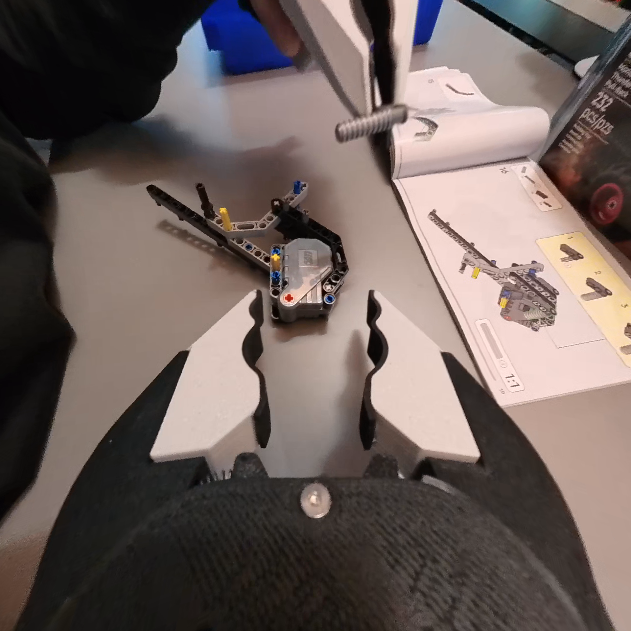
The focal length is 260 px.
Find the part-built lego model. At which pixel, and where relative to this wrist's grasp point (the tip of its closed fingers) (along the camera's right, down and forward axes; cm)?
[300, 269], offset (-0.9, -1.4, 1.0)

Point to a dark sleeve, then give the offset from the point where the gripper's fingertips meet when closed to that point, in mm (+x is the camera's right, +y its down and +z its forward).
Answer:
(51, 68), offset (-217, -188, 65)

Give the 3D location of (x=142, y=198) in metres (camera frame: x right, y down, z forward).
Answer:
(-0.159, -0.107, 0.242)

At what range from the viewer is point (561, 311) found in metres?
0.176

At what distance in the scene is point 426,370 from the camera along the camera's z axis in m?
0.083

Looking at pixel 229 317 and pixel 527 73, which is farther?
pixel 527 73

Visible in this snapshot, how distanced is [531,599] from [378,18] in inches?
7.27

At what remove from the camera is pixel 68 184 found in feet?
0.838

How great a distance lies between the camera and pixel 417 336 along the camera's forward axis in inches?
3.87

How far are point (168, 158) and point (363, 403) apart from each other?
11.68 inches

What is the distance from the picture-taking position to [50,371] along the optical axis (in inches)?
6.64

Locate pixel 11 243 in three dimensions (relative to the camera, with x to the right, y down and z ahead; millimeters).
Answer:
(-215, -51, 187)

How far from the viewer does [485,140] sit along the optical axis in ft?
0.727

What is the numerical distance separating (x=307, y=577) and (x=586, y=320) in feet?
0.734

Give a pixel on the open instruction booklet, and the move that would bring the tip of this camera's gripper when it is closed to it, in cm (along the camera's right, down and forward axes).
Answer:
(512,273), offset (14.1, -1.6, 3.7)

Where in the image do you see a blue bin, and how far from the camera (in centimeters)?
[245, 44], 30.8 centimeters

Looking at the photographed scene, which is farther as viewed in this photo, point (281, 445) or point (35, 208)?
point (35, 208)

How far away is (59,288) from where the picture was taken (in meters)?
0.202

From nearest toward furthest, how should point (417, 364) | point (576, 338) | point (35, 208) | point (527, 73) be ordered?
point (417, 364) < point (576, 338) < point (35, 208) < point (527, 73)

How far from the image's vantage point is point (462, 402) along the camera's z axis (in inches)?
2.88

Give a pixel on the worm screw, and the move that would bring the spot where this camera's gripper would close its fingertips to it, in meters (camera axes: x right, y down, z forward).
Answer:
(370, 122), offset (0.023, -0.067, -0.041)

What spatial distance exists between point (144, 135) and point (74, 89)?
5.9cm
